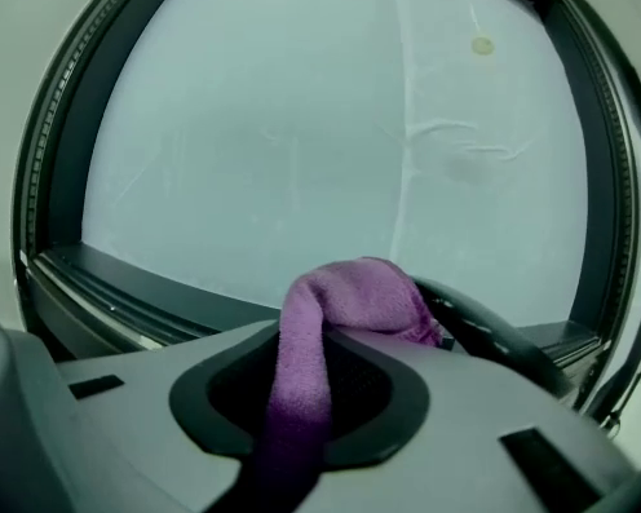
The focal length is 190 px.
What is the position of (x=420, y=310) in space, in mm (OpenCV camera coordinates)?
(58, 33, 108)

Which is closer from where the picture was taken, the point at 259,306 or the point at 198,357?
the point at 198,357

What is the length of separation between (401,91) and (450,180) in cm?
10.0

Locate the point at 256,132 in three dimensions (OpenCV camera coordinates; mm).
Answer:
(-58, -111, 149)

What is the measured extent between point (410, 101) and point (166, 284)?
298mm

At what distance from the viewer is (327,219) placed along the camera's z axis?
164 mm

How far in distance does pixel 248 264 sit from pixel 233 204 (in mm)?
55

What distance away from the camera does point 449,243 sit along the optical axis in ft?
0.56

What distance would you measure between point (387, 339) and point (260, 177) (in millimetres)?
152

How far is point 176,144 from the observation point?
0.485 feet

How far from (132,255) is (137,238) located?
0.02m

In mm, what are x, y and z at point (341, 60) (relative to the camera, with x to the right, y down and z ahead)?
(24, -193, 136)

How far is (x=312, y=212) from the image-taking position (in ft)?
0.53

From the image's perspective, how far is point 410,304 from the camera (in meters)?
0.11

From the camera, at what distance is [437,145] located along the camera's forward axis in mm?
153

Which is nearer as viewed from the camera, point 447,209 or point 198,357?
point 198,357

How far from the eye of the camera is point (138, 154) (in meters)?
0.15

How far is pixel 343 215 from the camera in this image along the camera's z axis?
163mm

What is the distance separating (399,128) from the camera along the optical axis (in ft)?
0.49

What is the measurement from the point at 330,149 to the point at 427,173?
0.09 metres
